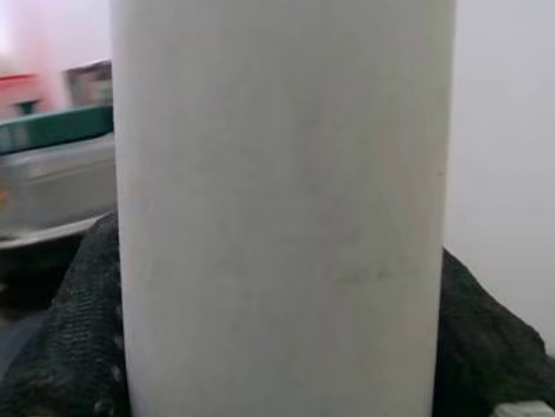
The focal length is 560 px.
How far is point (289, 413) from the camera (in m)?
0.05
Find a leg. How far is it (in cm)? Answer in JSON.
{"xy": [285, 207], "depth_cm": 5.3}
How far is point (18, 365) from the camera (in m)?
0.06
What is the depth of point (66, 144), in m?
0.92
